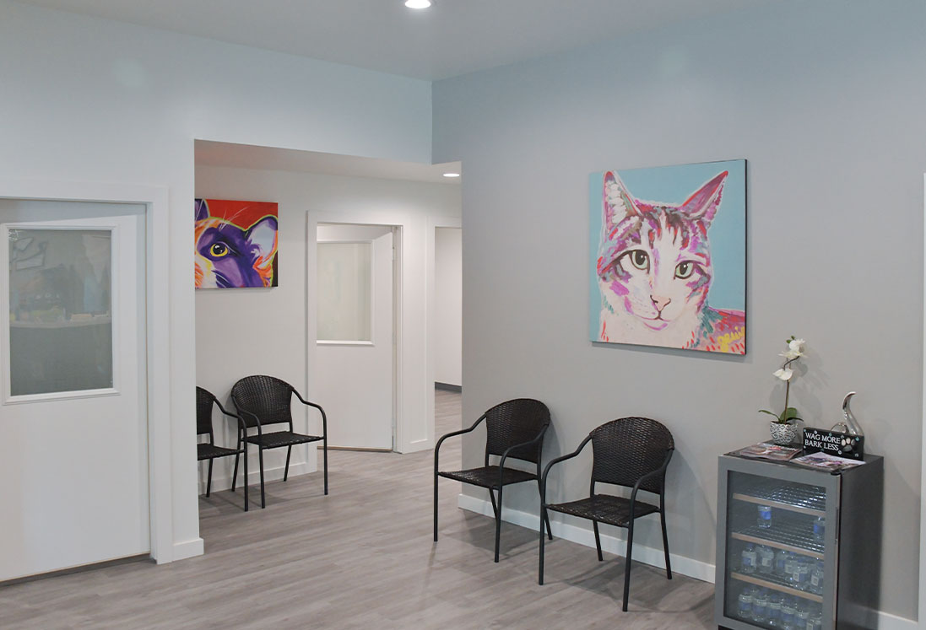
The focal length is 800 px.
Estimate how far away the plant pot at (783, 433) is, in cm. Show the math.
Opposite edges: (770, 431), (797, 431)
Physical span ~ 11.9 cm
Apparent span = 797 - 770 = 27 px
Depth = focal length * physical span / apparent span = 800 * 11.9 / 27 = 352.6 cm
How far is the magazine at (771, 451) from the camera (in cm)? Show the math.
Opposite edges: (738, 449), (796, 456)
Physical span ~ 24.3 cm
Apparent span = sqrt((796 - 738)**2 + (456 - 449)**2) = 58 px
Depth = focal length * physical span / apparent span = 800 * 24.3 / 58 = 335.2 cm
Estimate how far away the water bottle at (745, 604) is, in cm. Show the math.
Opposite edges: (745, 589), (744, 619)
Physical span ~ 12.3 cm
Apparent span = sqrt((745 - 744)**2 + (619 - 589)**2) = 30 px
Depth = focal length * physical span / apparent span = 800 * 12.3 / 30 = 328.0 cm
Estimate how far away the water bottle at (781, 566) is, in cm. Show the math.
Opposite edges: (782, 550), (778, 578)
Physical span ~ 11.4 cm
Apparent span = sqrt((782 - 778)**2 + (578 - 550)**2) = 28 px
Depth = focal length * physical span / apparent span = 800 * 11.4 / 28 = 325.7 cm
